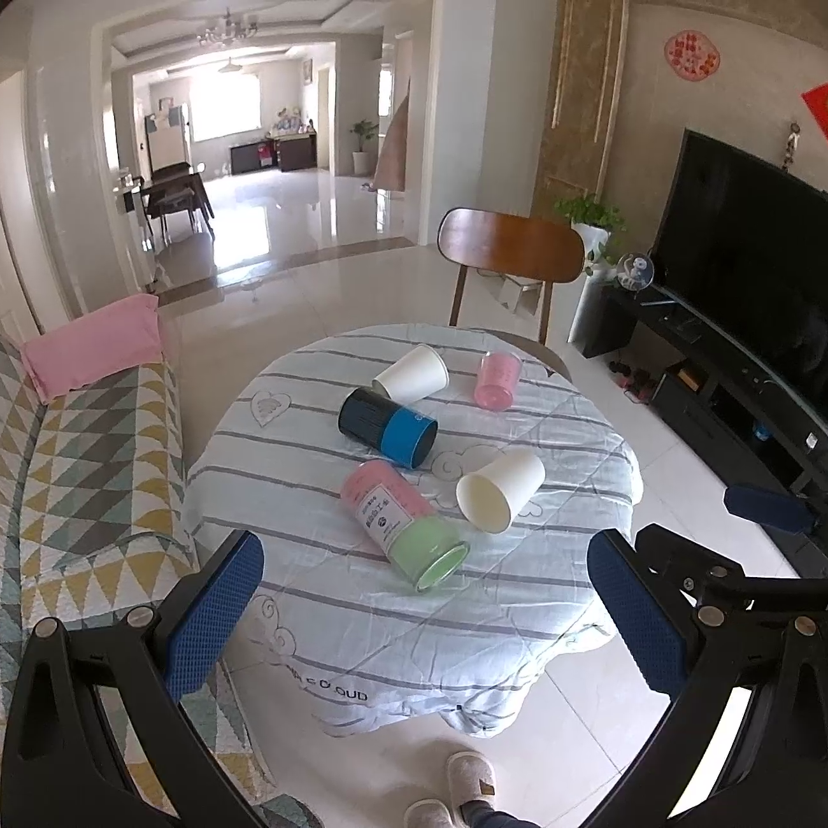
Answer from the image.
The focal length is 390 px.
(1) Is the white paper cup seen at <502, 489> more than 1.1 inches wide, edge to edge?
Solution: Yes.
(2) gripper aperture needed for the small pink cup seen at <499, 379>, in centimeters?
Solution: Around 5.5 centimeters.
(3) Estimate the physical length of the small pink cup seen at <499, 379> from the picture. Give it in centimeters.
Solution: Around 8.4 centimeters.
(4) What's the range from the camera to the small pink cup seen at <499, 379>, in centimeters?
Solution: Around 52.1 centimeters.
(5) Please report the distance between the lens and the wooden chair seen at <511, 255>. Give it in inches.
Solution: Around 41.9 inches.
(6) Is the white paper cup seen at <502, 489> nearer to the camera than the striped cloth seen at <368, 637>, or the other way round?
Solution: The striped cloth.
